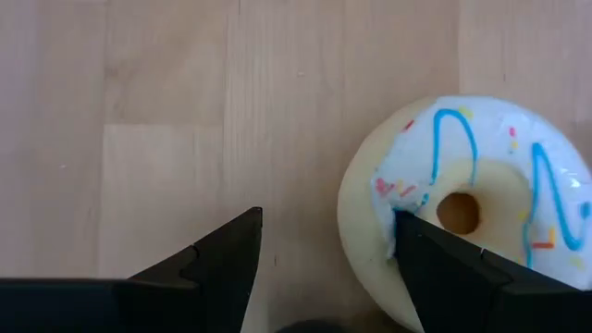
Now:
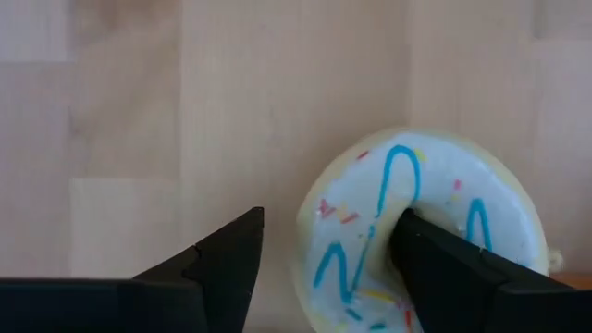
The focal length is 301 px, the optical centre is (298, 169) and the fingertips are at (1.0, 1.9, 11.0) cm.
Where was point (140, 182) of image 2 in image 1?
[179, 130]
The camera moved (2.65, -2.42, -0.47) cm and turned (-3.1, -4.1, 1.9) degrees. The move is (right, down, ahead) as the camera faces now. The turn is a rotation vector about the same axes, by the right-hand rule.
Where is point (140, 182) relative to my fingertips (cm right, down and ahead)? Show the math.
In image 1: (179, 130)
Lens distortion: small
With the camera's turn undone = (179, 130) rotated by (3.1, 4.1, -1.9) degrees = (201, 118)
Shift in y = 118 - 182 = -64 px
Pixels from centre = 118 - 169 = -51 px
Depth = (focal length · move down - pixels from centre · move ahead) / shift = (301 · (-2.42) - (-51) · (-0.47)) / (-64) = (-728.42 - 23.97) / (-64) = -752.39 / (-64) = 11.8 cm
Right of the camera = (x - centre x) · depth / focal length = (140 - 298) · 11.8 / 301 = -6.2 cm
Down from the camera = (y - centre y) · depth / focal length = (182 - 169) · 11.8 / 301 = 0.5 cm
Offset = (right, down, depth) - fingertips = (-6.2, 0.5, 11.8) - (1.0, 1.9, 11.0) = (-7.2, -1.4, 0.8) cm
If I closed now, would that point be between the fingertips? no
